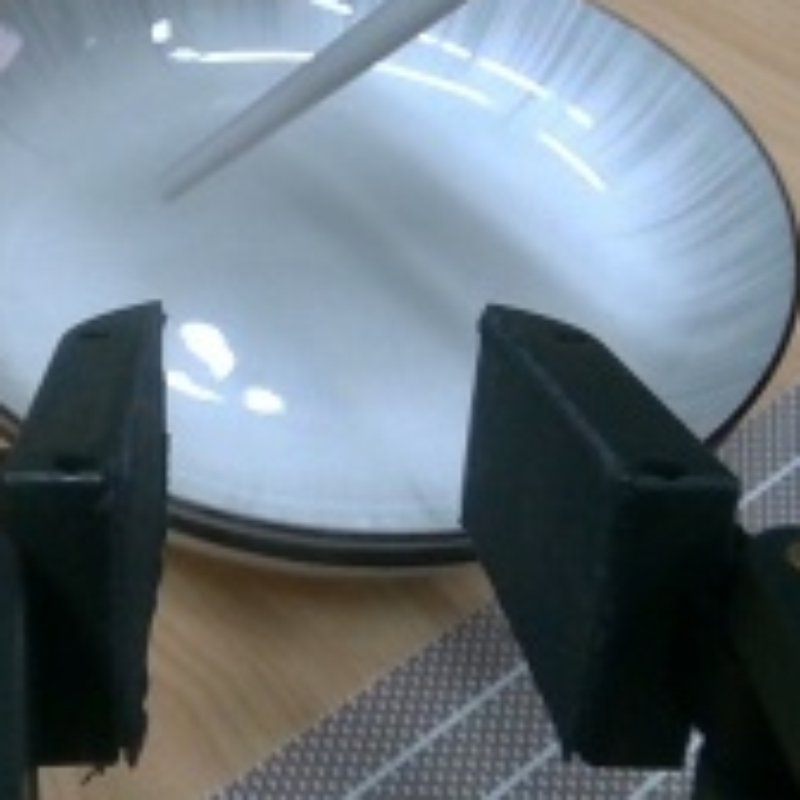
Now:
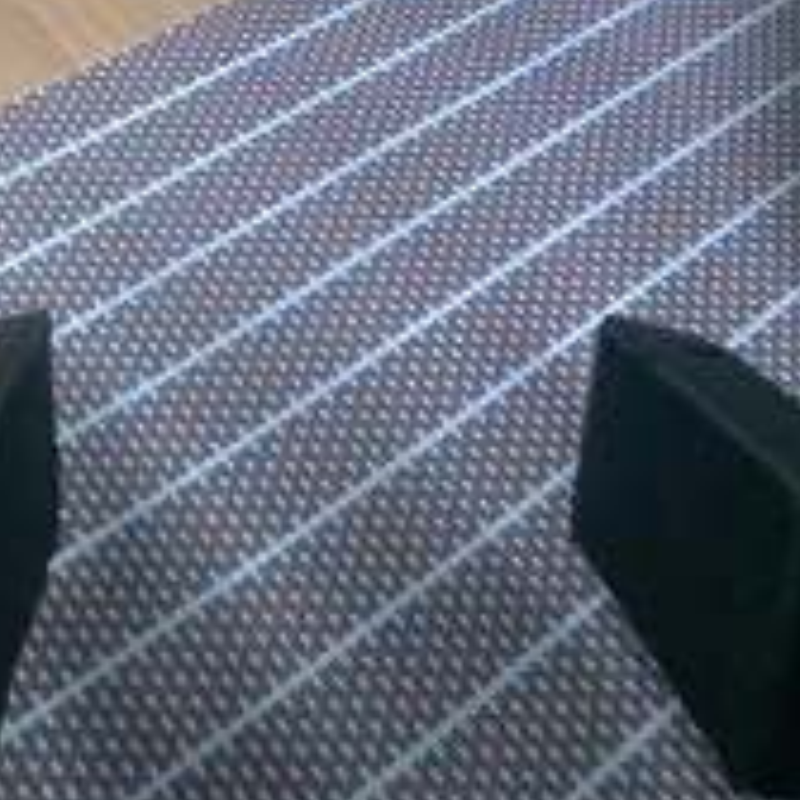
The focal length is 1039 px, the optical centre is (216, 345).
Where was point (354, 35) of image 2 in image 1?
[492, 732]
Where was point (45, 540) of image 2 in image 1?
on the gripper
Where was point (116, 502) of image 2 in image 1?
out of view
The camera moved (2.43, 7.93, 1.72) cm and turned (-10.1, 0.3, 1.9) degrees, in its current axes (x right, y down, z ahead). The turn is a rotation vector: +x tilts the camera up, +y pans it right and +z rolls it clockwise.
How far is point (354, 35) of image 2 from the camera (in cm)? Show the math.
In image 1: (492, 732)
Lens distortion: small
Corrected for the turn = (492, 732) rotated by (10.1, -0.3, -1.9) degrees = (483, 525)
Disparity in y = 525 - 35 = 490 px
Pixels from centre = 525 - 345 = 180 px
Depth = (focal length * move down - pixels from centre * move ahead) / disparity = (1039 * 7.93 - 180 * 1.72) / 490 = (8239.27 - 309.6) / 490 = 7929.67 / 490 = 16.2 cm
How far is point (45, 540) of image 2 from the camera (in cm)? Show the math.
In image 1: it moves with the camera, so can't triangulate
Depth by eye: about 9.8 cm
